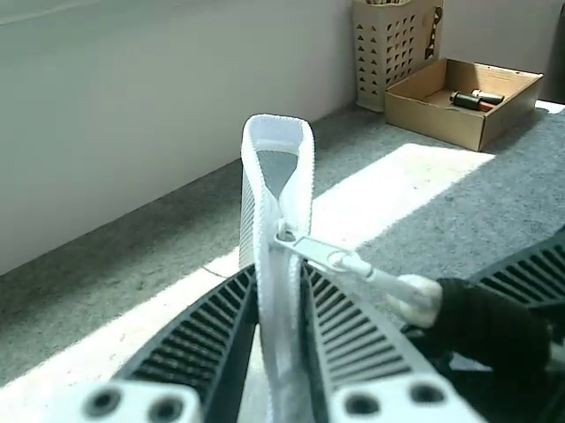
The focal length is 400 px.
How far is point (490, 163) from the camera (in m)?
0.481
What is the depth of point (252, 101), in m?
0.556
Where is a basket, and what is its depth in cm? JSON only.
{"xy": [393, 48], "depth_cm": 57.4}
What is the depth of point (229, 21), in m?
0.483
